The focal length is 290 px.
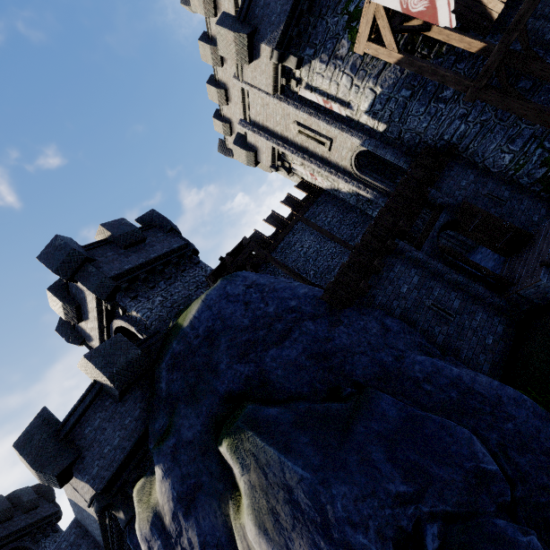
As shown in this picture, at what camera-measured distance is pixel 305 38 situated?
13.3 meters

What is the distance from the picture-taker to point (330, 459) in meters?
5.52

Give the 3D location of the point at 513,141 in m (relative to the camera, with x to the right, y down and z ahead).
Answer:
(9.55, -5.32, 11.26)

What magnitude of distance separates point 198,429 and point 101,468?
4608mm

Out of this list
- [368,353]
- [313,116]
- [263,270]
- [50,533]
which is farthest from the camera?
[50,533]

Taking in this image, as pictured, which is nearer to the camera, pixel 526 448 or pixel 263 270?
pixel 526 448

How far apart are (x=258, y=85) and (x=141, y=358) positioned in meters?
15.0

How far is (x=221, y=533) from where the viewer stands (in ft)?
20.5

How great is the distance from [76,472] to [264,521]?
313 inches

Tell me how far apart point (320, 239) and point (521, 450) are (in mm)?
14538

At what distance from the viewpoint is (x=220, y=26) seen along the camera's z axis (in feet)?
44.9

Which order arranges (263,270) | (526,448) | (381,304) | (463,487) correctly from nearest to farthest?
1. (463,487)
2. (526,448)
3. (381,304)
4. (263,270)

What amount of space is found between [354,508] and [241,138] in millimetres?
20955

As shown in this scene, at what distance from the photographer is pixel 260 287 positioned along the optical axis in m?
10.5

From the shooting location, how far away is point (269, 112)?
1723cm

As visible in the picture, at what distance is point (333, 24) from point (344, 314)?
520 inches

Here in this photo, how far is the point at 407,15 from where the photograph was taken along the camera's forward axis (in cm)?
1102

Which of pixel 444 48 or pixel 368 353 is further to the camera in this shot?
pixel 444 48

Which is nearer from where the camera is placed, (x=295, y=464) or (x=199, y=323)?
(x=295, y=464)

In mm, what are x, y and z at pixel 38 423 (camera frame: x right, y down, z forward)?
(-8062, 5065, 9976)

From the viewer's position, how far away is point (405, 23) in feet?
36.8

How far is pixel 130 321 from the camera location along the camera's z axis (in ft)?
43.0

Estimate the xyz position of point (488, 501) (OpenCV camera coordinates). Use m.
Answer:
(3.57, 3.78, 4.77)
